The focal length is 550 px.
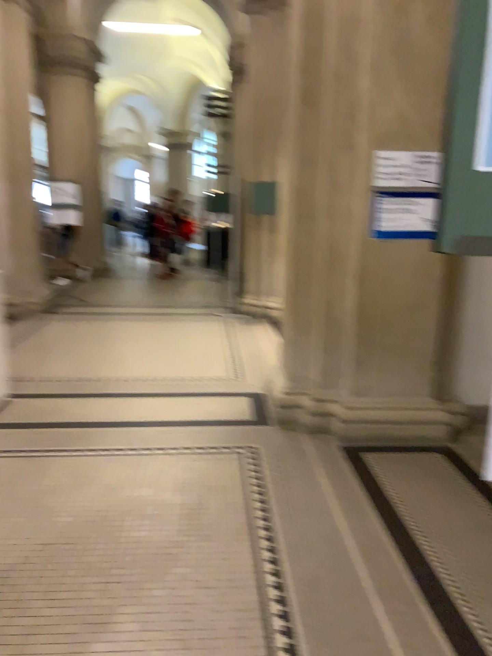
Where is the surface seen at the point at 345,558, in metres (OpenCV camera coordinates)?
(0.42, 1.00, 2.34)

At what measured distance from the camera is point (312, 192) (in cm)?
356

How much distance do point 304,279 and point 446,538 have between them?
1.84 m

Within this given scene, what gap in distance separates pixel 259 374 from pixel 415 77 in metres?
2.67

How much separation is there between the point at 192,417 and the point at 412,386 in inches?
60.3

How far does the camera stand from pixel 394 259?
3.41 meters

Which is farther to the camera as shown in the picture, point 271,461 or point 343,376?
point 343,376

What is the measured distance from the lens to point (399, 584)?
2.19m

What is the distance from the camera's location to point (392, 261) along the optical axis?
3416 millimetres

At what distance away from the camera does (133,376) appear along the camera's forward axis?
15.4 ft

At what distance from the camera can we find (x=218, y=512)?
8.74 feet

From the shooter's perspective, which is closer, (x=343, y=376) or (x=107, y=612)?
(x=107, y=612)

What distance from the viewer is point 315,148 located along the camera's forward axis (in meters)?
3.50

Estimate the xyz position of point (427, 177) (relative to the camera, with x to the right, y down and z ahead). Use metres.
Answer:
(1.08, -0.89, 3.27)

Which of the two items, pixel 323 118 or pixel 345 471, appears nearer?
pixel 345 471

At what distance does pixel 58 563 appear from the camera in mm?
2275

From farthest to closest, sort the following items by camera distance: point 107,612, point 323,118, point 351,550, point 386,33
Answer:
point 323,118 > point 386,33 > point 351,550 > point 107,612

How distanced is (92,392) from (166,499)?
181 centimetres

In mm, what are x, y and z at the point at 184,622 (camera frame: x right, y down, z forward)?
(-225, 1068, 1965)

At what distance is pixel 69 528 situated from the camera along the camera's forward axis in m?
2.52

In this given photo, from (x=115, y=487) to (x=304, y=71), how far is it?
9.11 ft

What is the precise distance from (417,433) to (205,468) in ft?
4.66

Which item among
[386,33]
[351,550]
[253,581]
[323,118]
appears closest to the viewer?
[253,581]
